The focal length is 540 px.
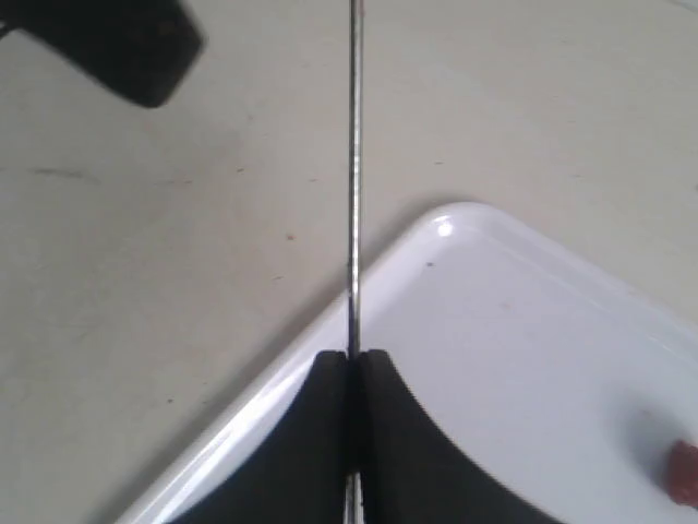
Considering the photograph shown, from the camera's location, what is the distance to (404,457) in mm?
76

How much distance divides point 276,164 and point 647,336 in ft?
0.687

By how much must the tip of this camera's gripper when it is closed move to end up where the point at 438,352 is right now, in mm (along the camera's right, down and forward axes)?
(39, 16, 117)

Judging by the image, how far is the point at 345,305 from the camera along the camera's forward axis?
0.251m

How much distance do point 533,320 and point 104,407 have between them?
0.207 metres

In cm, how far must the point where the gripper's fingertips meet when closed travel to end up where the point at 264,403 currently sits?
12.9

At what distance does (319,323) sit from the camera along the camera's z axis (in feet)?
0.816

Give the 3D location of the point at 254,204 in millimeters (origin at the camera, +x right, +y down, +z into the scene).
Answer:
(-53, -20, 307)

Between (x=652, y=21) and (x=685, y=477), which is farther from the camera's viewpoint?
(x=652, y=21)

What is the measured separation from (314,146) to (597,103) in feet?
0.515

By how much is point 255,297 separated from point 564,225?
0.511 feet

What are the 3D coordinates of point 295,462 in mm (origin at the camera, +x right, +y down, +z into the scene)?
(-7, 31, 75)

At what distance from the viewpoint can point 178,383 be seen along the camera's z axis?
26.1cm

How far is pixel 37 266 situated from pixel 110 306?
0.064 m

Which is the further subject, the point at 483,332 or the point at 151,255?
the point at 151,255

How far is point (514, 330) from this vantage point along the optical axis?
0.771 ft

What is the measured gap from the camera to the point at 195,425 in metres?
0.248

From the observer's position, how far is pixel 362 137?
314 millimetres

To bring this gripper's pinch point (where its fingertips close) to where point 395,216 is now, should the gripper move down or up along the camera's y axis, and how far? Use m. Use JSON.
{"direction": "up", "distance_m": 0.046}

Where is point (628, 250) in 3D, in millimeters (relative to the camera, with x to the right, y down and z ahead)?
(126, 5, 244)

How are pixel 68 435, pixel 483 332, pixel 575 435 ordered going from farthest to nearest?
pixel 68 435 → pixel 483 332 → pixel 575 435

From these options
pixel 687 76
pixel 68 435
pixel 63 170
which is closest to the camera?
pixel 68 435

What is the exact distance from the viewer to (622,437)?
20.5 cm

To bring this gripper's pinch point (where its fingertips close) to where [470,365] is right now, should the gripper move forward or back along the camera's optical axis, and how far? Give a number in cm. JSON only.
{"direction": "forward", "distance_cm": 11.1}

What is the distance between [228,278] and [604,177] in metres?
0.197

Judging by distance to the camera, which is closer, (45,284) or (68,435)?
(68,435)

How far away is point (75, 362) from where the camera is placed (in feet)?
0.920
